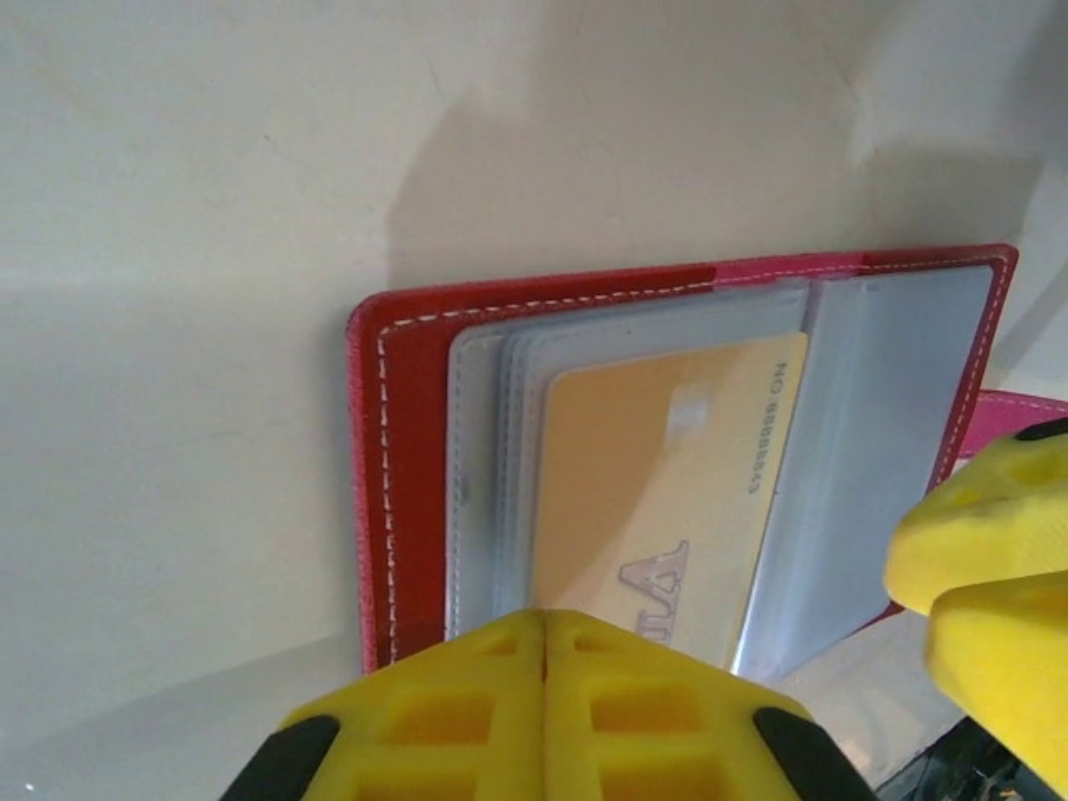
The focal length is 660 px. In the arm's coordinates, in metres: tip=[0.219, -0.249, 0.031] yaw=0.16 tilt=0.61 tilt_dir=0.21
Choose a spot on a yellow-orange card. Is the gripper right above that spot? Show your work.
Yellow-orange card: pixel (668, 484)
Where the gripper would land: (513, 609)
Error right in the image ≈ 0.032 m
Error up in the image ≈ 0.011 m
Image right, in the arm's axes = (cos(yaw), sin(yaw)) = (cos(0.16), sin(0.16)) = (0.987, 0.159)
Image up, in the arm's axes = (-sin(yaw), cos(yaw)) = (-0.159, 0.987)
Move = error right × image right + error up × image up = 0.032 × (0.987, 0.159) + 0.011 × (-0.159, 0.987) = (0.030, 0.016) m
New position = tip + move = (0.219, -0.249) + (0.030, 0.016) = (0.249, -0.233) m
Distance to move = √(0.030² + 0.016²) = 0.034 m
Lined up (within 0.02 m)? 0.034 ≥ 0.02, so no
